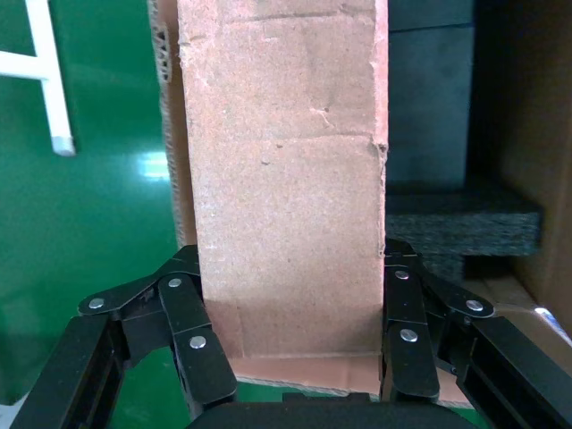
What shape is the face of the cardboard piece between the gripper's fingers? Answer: A tall rectangle
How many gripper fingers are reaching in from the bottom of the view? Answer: There are two gripper fingers.
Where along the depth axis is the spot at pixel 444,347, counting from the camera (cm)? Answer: Approx. 12.3 centimetres.
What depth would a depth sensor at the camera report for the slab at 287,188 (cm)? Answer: Approx. 11.1 centimetres.
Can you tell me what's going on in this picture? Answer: A black two-fingered gripper is positioned around a brown cardboard piece above a green surface, beside an open cardboard box with dark foam-like pieces inside.
